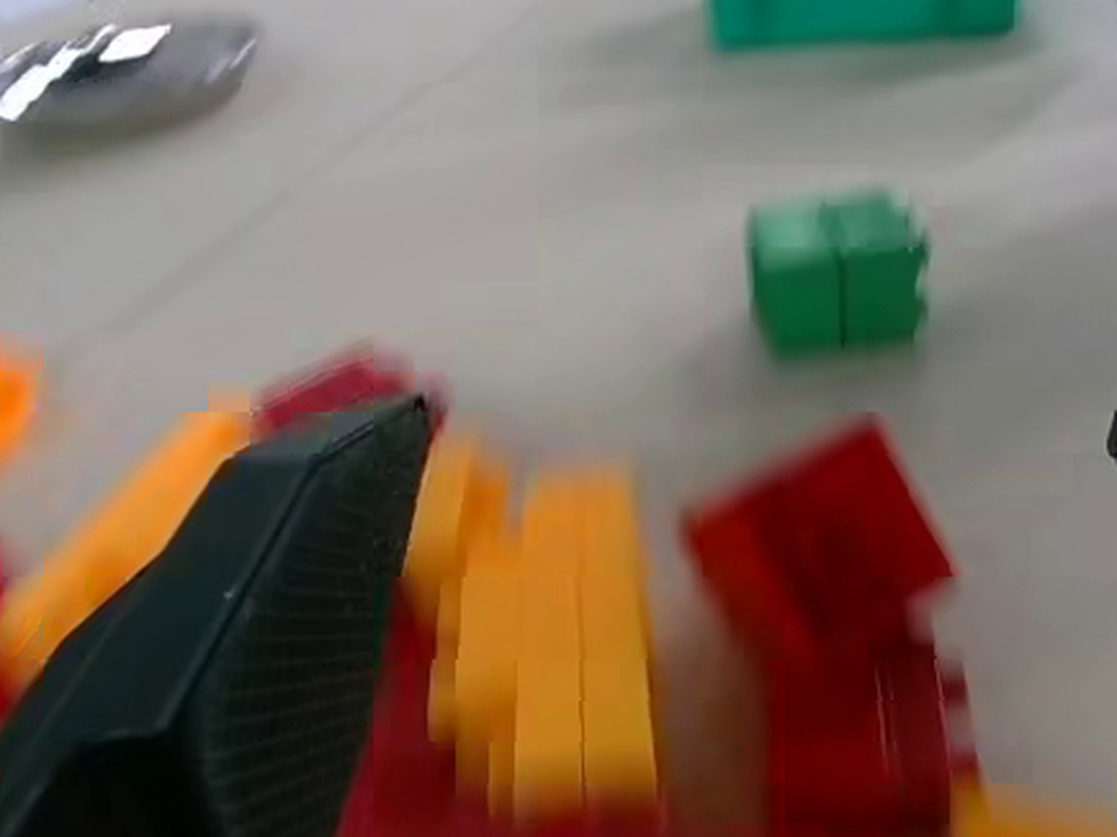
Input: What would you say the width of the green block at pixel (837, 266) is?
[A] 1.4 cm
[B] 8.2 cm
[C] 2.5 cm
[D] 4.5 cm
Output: D
